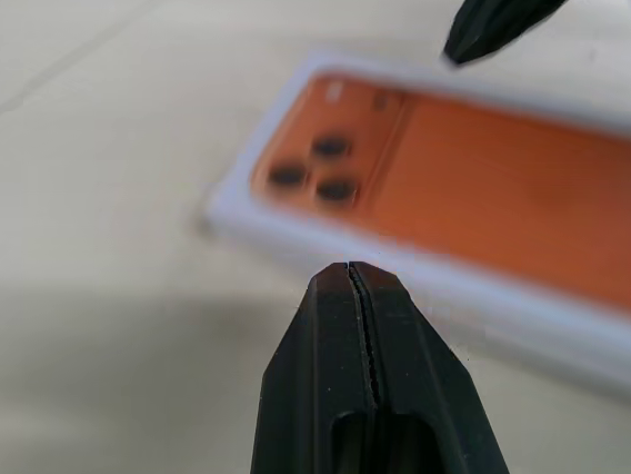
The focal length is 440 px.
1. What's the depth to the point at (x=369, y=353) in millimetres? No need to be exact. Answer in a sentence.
It's roughly 65 mm from the lens.
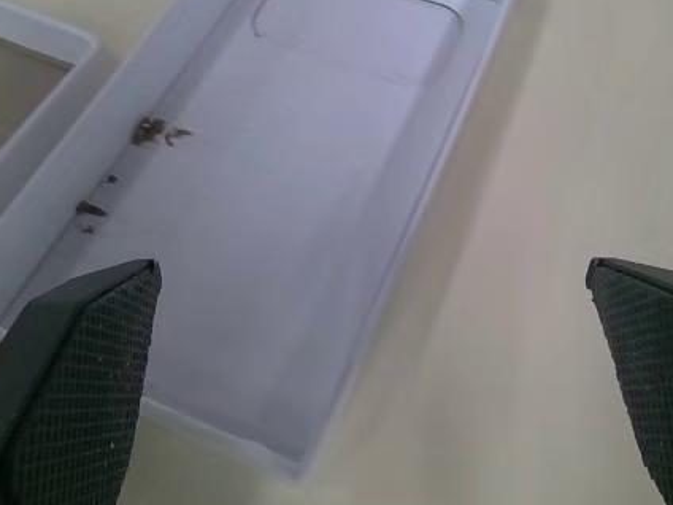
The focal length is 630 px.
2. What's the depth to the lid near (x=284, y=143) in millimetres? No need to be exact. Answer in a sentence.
It's roughly 230 mm from the lens.
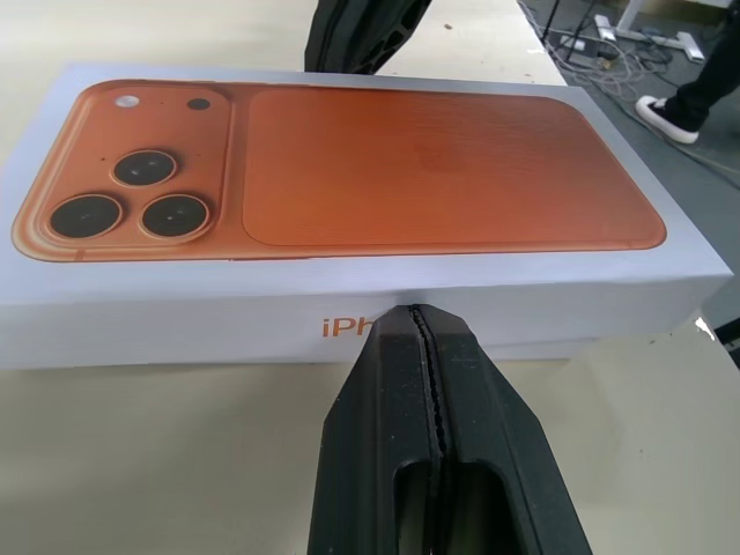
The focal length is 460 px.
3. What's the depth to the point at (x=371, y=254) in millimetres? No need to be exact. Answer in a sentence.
It's roughly 97 mm from the lens.
